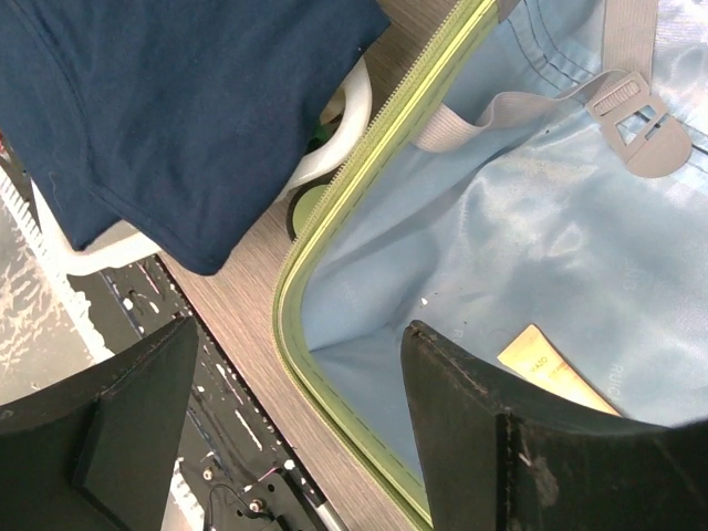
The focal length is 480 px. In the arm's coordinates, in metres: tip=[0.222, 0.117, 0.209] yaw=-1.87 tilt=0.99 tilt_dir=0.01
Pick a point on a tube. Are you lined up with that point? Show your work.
Tube: at (550, 366)
Spot straight below the gripper: (422, 308)
Gap right in the image ≈ 0.077 m
Gap up in the image ≈ -0.034 m
Image right, in the arm's axes = (cos(yaw), sin(yaw)) = (cos(-1.87), sin(-1.87)) = (-0.295, -0.956)
Image up, in the arm's axes = (-sin(yaw), cos(yaw)) = (0.956, -0.295)
Move = gap right × image right + gap up × image up = 0.077 × (-0.295, -0.956) + (-0.034) × (0.956, -0.295) = (-0.055, -0.064) m
Goal = tip + move = (0.222, 0.117) + (-0.055, -0.064) = (0.167, 0.053) m
Length of the move = √((-0.055)² + (-0.064)²) = 0.084 m
Lined up (within 0.02 m)? 0.084 ≥ 0.02, so no
